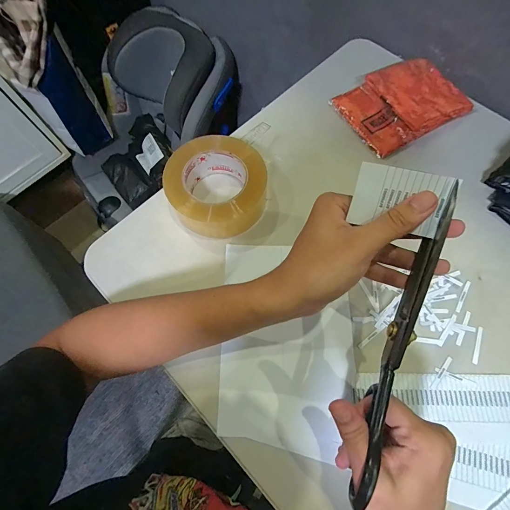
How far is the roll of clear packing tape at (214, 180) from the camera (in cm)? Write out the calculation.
Endpoints: (162, 182), (267, 182)
Real span ≈ 13.6 cm
Span in the image = 267 − 162 = 105 px
Focal length ≈ 290 px
Distance from the camera = focal length × real span ÷ span in the image = 290 × 13.6 ÷ 105 = 37.6 cm
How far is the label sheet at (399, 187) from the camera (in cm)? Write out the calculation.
Endpoints: (353, 192), (444, 209)
Real span ≈ 6.7 cm
Span in the image = √((444 − 353)² + (209 − 192)²) = 93 px
Distance from the camera = focal length × real span ÷ span in the image = 290 × 6.7 ÷ 93 = 20.9 cm
